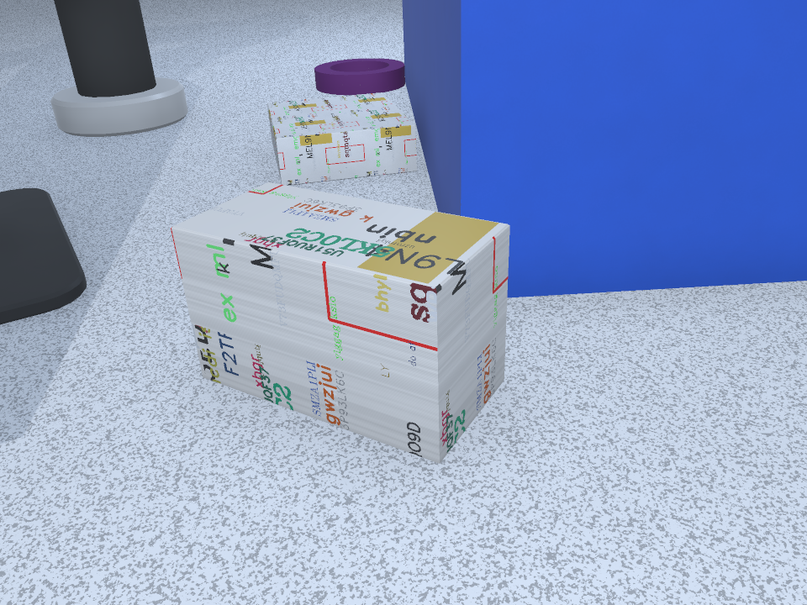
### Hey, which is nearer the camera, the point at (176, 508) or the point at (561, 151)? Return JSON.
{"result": "point at (176, 508)"}

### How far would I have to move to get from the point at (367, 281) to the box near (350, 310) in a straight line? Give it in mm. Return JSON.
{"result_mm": 16}

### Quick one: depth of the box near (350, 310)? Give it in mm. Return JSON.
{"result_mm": 252}

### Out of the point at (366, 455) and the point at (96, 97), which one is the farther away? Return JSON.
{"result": "point at (96, 97)"}

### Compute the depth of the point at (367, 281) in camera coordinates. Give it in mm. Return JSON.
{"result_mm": 241}

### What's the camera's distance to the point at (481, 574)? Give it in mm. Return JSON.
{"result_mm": 219}

